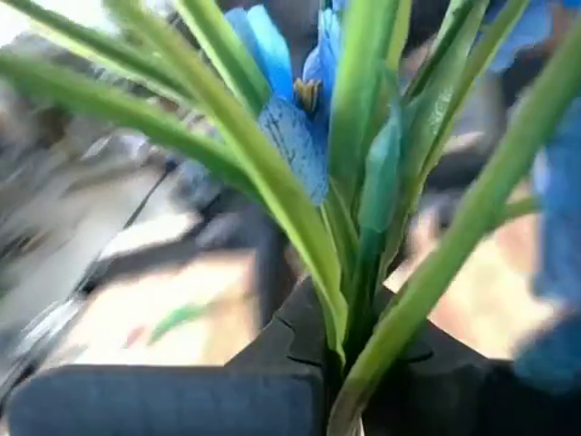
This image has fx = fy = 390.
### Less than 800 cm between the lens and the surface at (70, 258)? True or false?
True.

